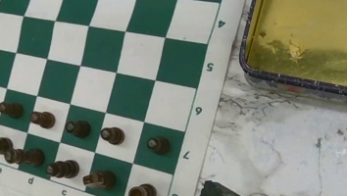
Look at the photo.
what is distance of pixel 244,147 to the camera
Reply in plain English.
350 mm, roughly.

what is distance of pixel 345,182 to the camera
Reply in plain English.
332 mm, roughly.

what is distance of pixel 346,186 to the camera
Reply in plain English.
331 mm, roughly.

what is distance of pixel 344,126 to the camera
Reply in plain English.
338 mm, roughly.

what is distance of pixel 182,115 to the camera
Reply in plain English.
364 mm, roughly.

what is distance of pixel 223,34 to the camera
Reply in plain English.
368 mm, roughly.

